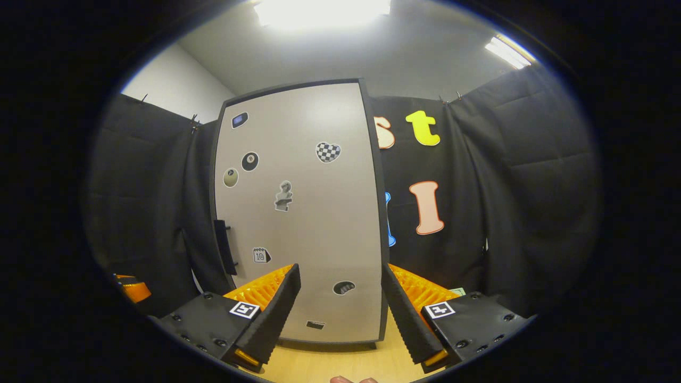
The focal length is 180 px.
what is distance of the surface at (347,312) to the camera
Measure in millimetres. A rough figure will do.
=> About 297 millimetres.
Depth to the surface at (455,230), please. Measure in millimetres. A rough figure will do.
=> Close to 762 millimetres.
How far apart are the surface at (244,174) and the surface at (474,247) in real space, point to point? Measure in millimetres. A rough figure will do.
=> Roughly 1110 millimetres in a straight line.
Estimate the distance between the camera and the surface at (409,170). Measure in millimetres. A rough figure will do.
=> It's 866 millimetres away.
